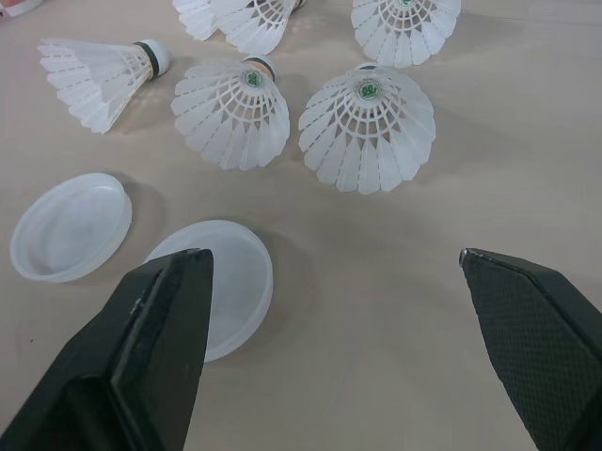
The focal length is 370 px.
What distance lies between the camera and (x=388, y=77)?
0.588ft

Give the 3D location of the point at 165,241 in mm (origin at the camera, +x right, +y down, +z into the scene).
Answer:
(-63, 7, 170)

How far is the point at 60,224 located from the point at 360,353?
16.5 cm

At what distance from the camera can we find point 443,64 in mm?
211

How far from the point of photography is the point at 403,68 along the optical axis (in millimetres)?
217

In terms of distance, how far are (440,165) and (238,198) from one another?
3.84 inches

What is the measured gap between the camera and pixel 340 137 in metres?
0.183

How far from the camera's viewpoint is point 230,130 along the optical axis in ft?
0.646

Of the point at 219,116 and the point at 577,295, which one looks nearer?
the point at 577,295

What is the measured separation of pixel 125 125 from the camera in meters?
0.228

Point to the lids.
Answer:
(239, 283)

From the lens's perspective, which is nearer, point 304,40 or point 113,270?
point 113,270

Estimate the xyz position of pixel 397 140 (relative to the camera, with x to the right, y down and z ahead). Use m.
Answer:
(0.044, -0.040, 0.174)

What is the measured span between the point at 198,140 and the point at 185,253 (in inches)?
4.92

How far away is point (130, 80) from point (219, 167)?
9.7 centimetres

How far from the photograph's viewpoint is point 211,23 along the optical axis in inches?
10.74

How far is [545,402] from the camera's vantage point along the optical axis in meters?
0.066

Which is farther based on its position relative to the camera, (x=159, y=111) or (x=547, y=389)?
(x=159, y=111)
